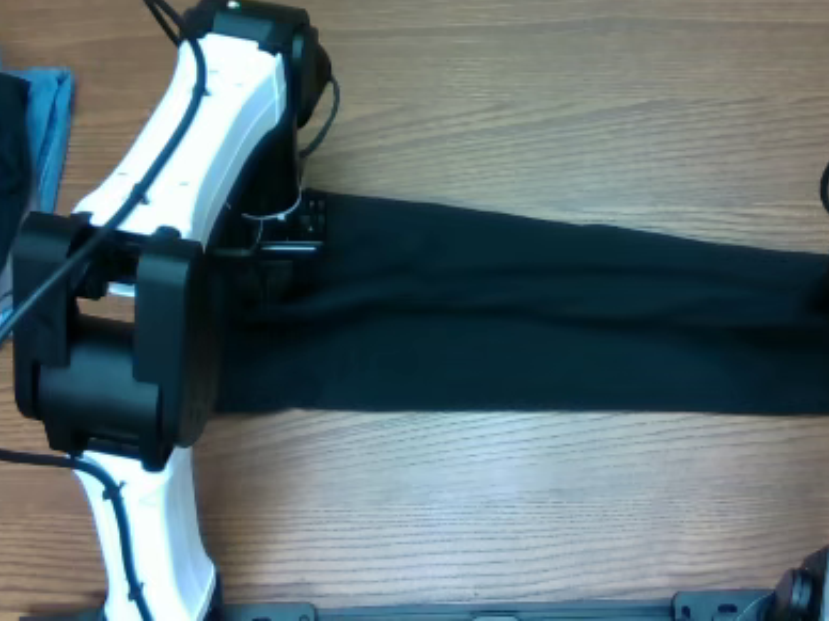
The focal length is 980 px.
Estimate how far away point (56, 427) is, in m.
0.526
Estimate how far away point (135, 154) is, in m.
0.541
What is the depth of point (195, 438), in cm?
54.3
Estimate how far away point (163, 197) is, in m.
0.517
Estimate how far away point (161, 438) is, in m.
0.522
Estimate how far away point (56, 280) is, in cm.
48.9
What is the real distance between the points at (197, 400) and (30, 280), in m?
0.108
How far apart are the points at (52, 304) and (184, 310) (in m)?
0.069
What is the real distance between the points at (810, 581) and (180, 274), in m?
0.509
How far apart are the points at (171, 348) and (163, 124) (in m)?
0.139
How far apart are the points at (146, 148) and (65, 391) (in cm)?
13.9
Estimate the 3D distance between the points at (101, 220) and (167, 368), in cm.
8.3
